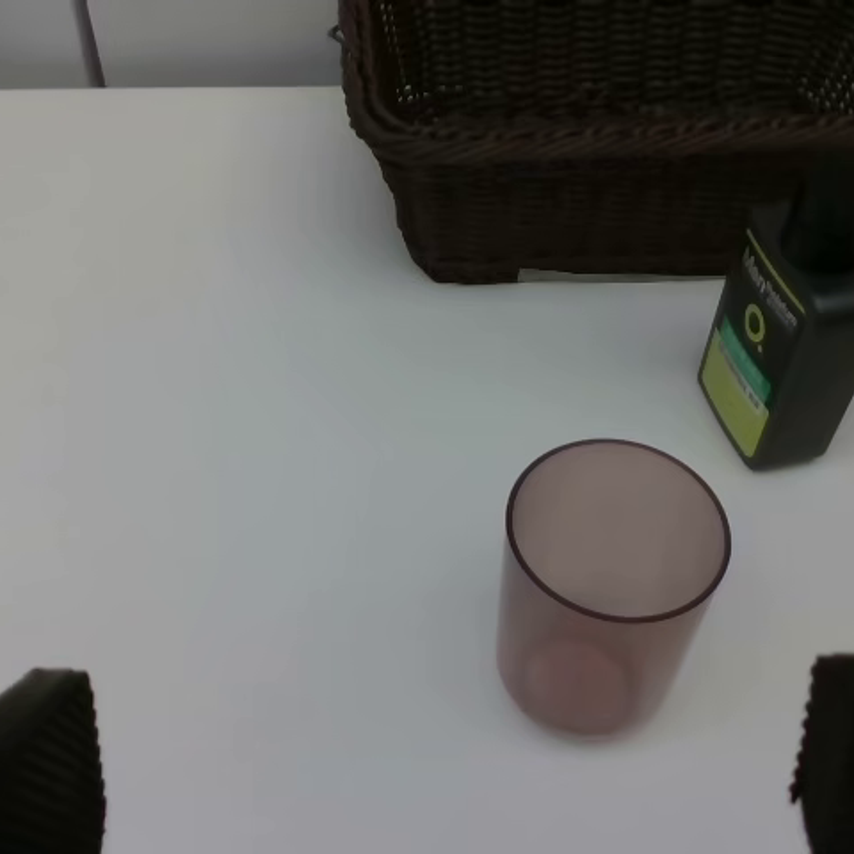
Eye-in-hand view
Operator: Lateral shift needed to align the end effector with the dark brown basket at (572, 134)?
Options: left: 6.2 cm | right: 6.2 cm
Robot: right: 6.2 cm
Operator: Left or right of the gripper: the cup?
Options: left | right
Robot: right
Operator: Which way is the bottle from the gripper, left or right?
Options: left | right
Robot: right
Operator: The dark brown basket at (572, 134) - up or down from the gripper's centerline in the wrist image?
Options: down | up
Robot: up
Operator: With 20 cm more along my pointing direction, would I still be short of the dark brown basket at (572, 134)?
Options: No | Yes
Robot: Yes
